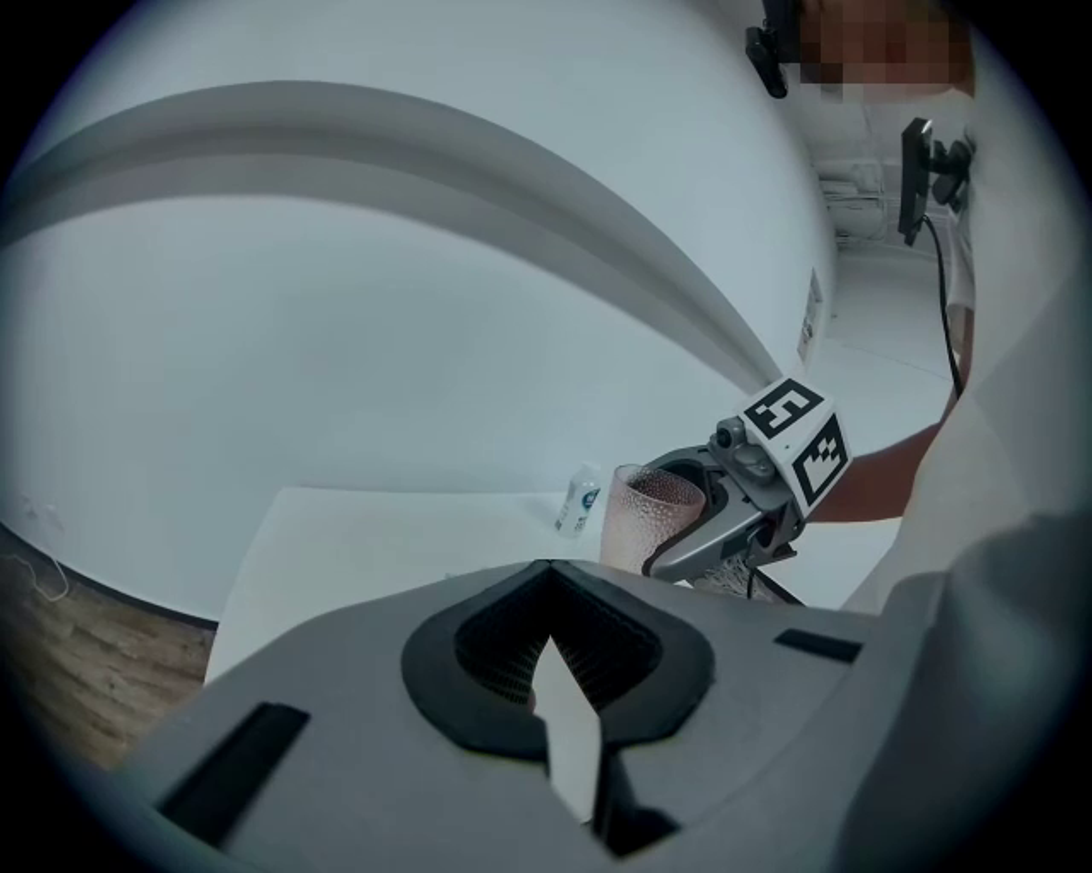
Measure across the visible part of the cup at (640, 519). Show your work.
Actual span: about 5.6 cm
Edge pixels: (606, 510), (682, 530)
Span in pixels = sqrt((682 - 606)^2 + (530 - 510)^2) = 79 px
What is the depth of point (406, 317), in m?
0.45
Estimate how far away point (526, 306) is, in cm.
55.3
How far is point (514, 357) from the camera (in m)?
0.59
